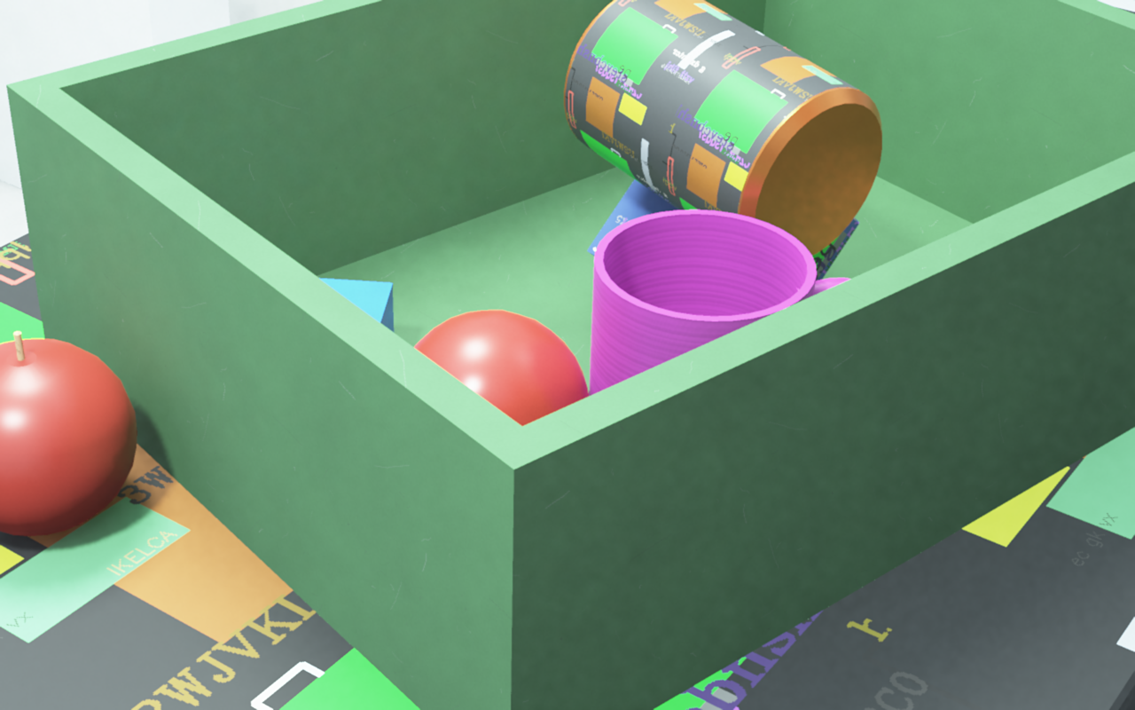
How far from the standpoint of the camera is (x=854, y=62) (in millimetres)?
874

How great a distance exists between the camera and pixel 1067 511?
26.46 inches

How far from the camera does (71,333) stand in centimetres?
70.8

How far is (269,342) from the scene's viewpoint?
1.880ft

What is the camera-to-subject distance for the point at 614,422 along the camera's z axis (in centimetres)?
50.3

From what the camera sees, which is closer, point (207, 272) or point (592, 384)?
point (207, 272)

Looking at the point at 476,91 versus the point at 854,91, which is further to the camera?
the point at 476,91

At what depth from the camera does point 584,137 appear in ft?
2.403

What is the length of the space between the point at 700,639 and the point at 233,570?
166mm

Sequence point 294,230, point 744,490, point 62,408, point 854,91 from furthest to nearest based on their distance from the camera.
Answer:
point 294,230, point 854,91, point 62,408, point 744,490

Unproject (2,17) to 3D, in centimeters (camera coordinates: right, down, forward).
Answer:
(-61.7, -36.8, 200.5)

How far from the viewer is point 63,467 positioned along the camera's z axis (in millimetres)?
611

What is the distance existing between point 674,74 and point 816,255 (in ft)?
0.326

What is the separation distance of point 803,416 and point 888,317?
0.136 feet

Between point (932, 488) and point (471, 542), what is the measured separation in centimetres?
19.5

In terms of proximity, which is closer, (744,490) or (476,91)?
(744,490)

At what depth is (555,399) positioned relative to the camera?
2.050ft

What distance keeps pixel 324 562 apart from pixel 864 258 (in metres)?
0.327

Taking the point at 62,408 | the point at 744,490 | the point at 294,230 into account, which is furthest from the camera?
the point at 294,230

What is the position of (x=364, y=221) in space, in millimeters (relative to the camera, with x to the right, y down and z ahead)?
(-88, -58, 798)

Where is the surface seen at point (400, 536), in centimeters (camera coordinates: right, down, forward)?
(-5.0, 5.4, 54.7)

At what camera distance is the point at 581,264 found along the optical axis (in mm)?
809

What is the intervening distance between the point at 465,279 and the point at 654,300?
0.145m
